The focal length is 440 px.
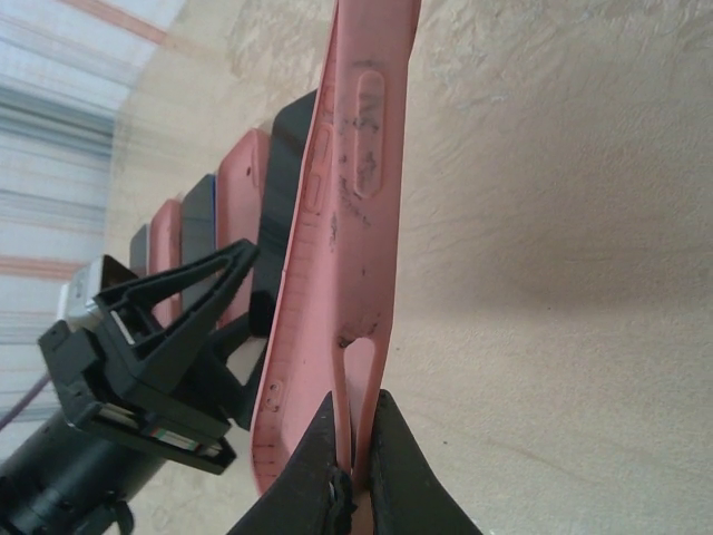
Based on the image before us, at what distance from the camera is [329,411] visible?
0.08 meters

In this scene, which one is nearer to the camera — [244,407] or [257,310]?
[244,407]

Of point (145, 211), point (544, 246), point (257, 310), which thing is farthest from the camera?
point (145, 211)

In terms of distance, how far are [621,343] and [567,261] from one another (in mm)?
31

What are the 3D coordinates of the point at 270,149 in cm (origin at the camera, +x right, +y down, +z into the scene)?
(-5.9, -8.1, 31.1)

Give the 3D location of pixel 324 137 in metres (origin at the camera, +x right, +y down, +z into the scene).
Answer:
(-0.008, -0.036, 0.124)

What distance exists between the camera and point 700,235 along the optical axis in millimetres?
123

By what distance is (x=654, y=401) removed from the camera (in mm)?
127

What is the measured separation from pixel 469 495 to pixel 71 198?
81.8 cm

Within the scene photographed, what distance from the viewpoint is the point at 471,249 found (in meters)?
0.18

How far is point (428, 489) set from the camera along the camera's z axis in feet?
0.19

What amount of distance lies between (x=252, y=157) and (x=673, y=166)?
273 mm

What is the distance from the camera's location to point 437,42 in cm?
20.8

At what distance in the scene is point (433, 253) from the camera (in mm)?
195

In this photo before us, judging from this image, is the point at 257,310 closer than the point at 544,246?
No

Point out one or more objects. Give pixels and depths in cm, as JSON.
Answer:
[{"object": "bench", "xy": [557, 223], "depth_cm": 15.4}, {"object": "case", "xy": [362, 201], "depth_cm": 6.5}]

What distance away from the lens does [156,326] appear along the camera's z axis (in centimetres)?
21.3
